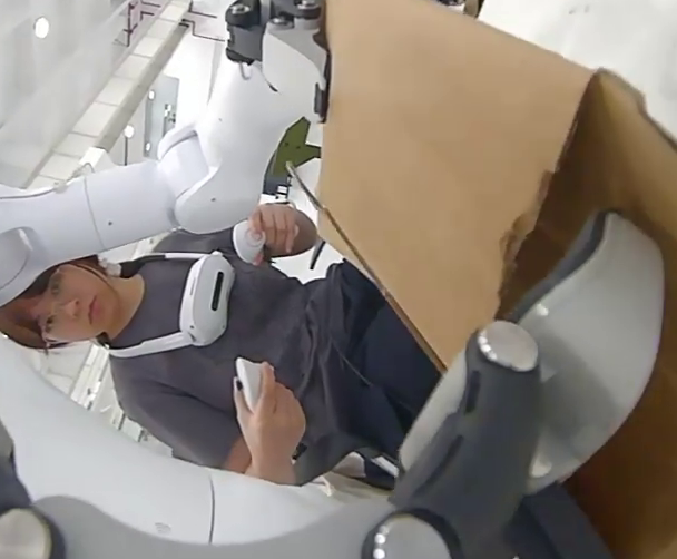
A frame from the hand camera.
**Question:** Where along the depth axis is the spot at x=97, y=247, counting from the camera?
A. 100.3 inches B. 45.7 inches C. 20.8 inches
**Answer:** C

**Question:** Measure how far the spot at x=183, y=10 and the spot at x=66, y=188 are from each other.
A. 1165.8 inches B. 534.8 inches C. 245.4 inches
**Answer:** C

**Question:** How far do you reckon the spot at x=356, y=407 is from the spot at x=536, y=399?
A. 32.9 inches B. 7.5 inches C. 20.1 inches D. 12.3 inches
**Answer:** A

**Question:** Along the viewing direction, how far away is the spot at x=476, y=463?
A. 3.0 inches B. 5.7 inches
**Answer:** A

